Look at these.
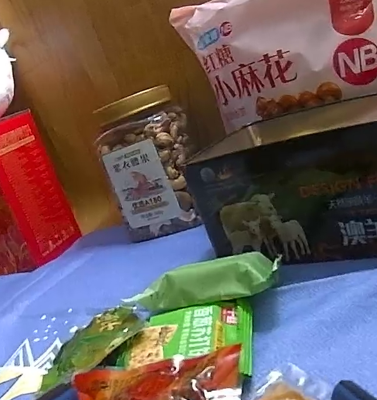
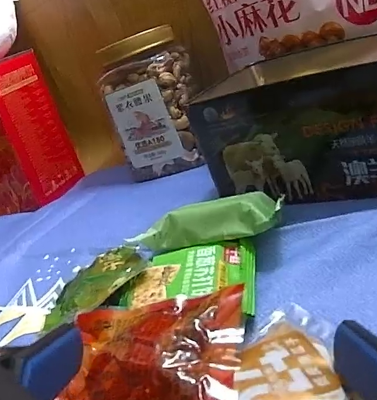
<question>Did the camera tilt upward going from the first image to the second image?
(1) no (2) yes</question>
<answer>1</answer>
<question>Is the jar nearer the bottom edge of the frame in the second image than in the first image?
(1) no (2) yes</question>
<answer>1</answer>
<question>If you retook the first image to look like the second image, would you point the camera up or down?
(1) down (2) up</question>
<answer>1</answer>
